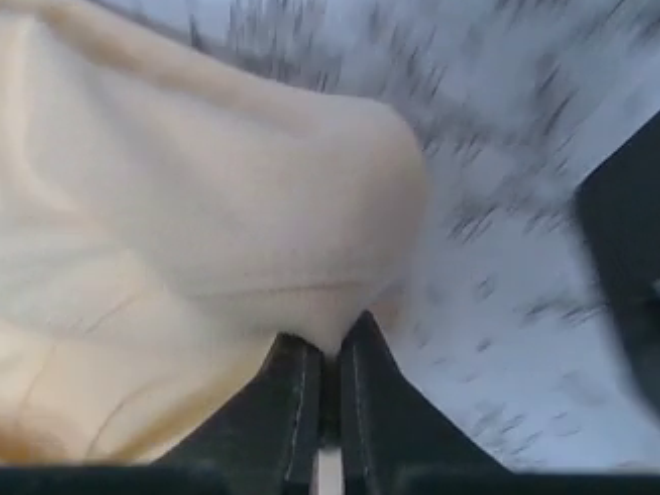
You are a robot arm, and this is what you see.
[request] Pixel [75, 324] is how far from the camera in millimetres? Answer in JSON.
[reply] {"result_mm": 184}
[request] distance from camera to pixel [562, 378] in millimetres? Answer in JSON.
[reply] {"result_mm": 196}
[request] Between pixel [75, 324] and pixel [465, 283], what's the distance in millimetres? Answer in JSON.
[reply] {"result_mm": 92}
